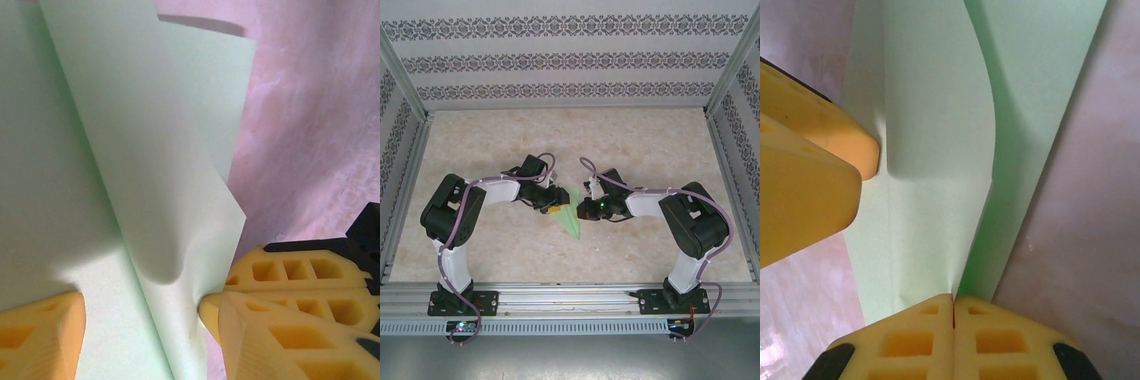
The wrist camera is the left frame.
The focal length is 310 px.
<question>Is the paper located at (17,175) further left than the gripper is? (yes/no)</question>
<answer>Yes</answer>
